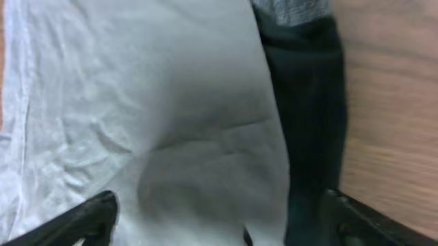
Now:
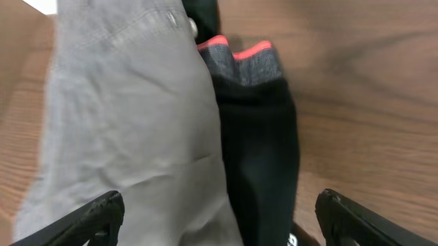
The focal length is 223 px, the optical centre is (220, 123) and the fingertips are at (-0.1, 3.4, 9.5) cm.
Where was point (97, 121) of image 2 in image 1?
[85, 59]
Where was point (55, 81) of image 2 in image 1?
[13, 3]
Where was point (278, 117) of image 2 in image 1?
[324, 67]
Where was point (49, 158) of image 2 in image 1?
[16, 111]
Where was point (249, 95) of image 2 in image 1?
[289, 36]
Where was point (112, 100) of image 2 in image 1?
[108, 28]
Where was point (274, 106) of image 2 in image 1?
[320, 53]
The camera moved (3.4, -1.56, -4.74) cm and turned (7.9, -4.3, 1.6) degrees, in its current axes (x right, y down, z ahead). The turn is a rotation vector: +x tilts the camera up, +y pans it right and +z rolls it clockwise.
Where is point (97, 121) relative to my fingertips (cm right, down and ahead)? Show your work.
Match in image 1: (85, 59)
Lens distortion: small
With the camera's turn undone = (85, 59) rotated by (-7.9, 4.3, -1.6) degrees = (109, 96)
Disparity in y = 96 − 121 = -25 px
Pixels from centre = 96 − 123 = -27 px
Depth = (focal length × move down − pixels from centre × move ahead) ÷ disparity = (223 × (-1.56) − (-27) × (-4.74)) ÷ (-25) = (-347.88 − 127.98) ÷ (-25) = -475.86 ÷ (-25) = 19.0 cm
Right of the camera = (x − centre x) × depth ÷ focal length = (97 − 220) × 19.0 ÷ 223 = -10.5 cm
Down from the camera = (y − centre y) × depth ÷ focal length = (121 − 123) × 19.0 ÷ 223 = -0.2 cm
Offset = (right, down, depth) − fingertips = (-10.5, -0.2, 19.0) − (-0.1, 3.4, 9.5) = (-10.4, -3.6, 9.5) cm
Between the fingers? no
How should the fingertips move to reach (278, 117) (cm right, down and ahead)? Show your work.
Match in image 1: (324, 67)
Lens distortion: small
With the camera's turn undone = (324, 67) rotated by (-7.9, 4.3, -1.6) degrees = (341, 94)
Disparity in x = 341 − 278 = 63 px
Pixels from centre = 341 − 220 = 121 px
Depth = (focal length × move right − pixels from centre × move ahead) ÷ disparity = (223 × 3.4 − 121 × (-4.74)) ÷ 63 = (758.2 − (-573.54)) ÷ 63 = 1331.74 ÷ 63 = 21.1 cm
Right of the camera = (x − centre x) × depth ÷ focal length = (278 − 220) × 21.1 ÷ 223 = 5.5 cm
Down from the camera = (y − centre y) × depth ÷ focal length = (117 − 123) × 21.1 ÷ 223 = -0.6 cm
Offset = (right, down, depth) − fingertips = (5.5, -0.6, 21.1) − (-0.1, 3.4, 9.5) = (5.6, -4.0, 11.6) cm
Between the fingers? no
